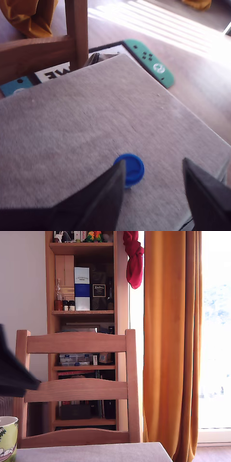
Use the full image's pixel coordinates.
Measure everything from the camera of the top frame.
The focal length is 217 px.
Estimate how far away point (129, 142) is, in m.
0.324
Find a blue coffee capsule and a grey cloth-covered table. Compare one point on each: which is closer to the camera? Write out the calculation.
Blue coffee capsule: pixel (129, 168), depth ≈ 25.4 cm
Grey cloth-covered table: pixel (76, 129), depth ≈ 30.6 cm
Comparison: 25.4 < 30.6
Closer to the camera: blue coffee capsule
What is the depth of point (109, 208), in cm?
9.9
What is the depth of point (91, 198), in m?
0.087
